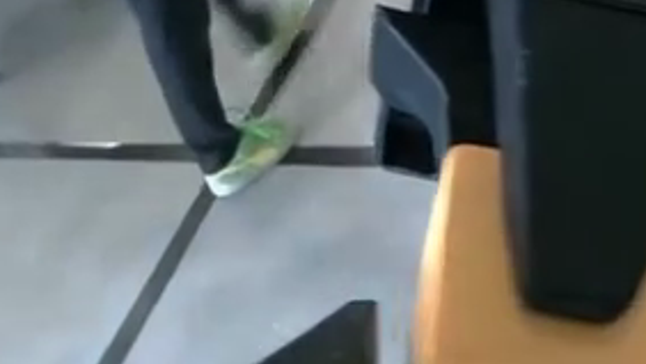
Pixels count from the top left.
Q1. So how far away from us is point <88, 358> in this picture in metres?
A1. 1.98

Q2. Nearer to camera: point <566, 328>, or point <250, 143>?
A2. point <566, 328>

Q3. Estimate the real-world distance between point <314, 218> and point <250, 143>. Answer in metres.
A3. 0.38

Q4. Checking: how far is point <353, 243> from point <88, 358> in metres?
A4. 0.74

